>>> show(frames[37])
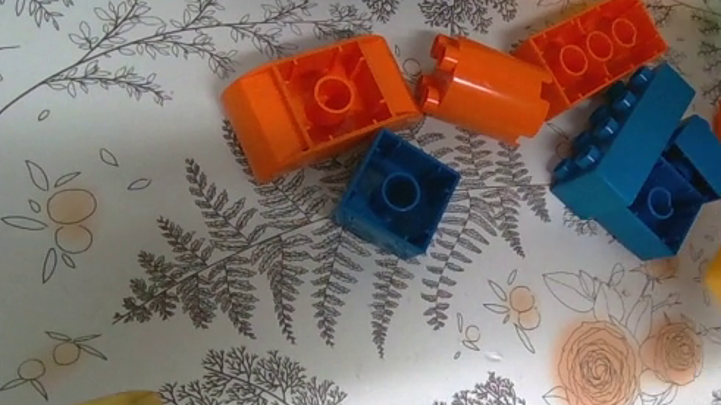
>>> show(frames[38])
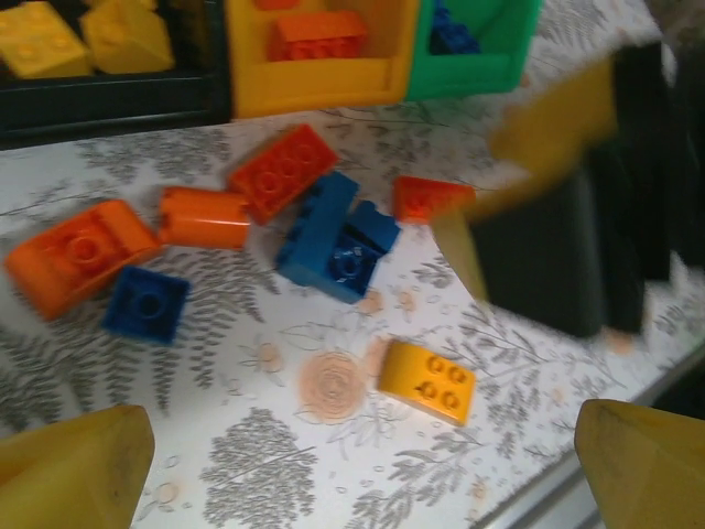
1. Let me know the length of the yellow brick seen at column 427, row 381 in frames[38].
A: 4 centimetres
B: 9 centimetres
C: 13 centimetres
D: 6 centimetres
D
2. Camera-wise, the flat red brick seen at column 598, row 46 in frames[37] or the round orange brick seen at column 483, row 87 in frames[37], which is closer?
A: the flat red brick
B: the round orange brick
B
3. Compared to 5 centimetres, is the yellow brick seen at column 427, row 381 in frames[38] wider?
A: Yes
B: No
B
